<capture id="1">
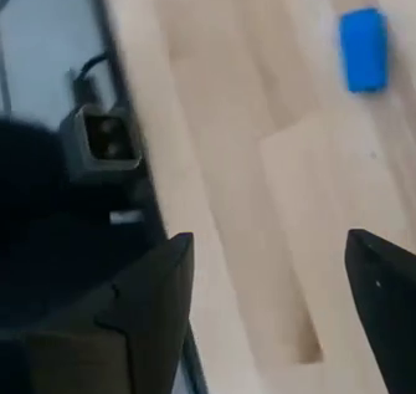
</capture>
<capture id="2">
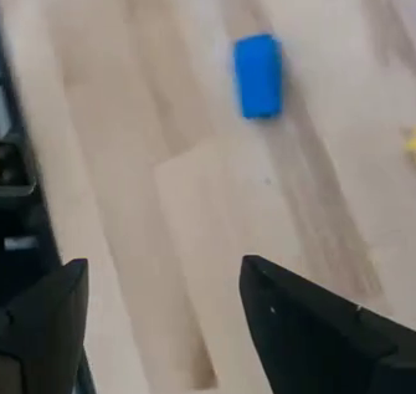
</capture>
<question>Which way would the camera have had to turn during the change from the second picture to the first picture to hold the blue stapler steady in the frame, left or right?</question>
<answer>Right.</answer>
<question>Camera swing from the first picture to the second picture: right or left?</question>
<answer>Right.</answer>
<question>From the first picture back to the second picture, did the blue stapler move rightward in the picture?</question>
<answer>No.</answer>
